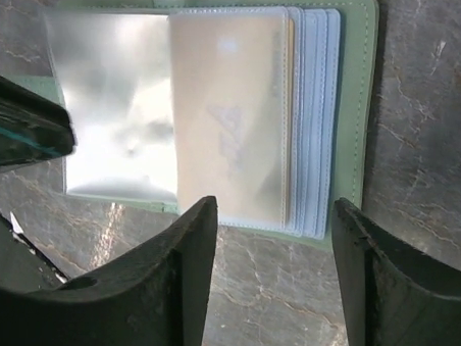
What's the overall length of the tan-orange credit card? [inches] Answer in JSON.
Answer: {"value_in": 3.6}
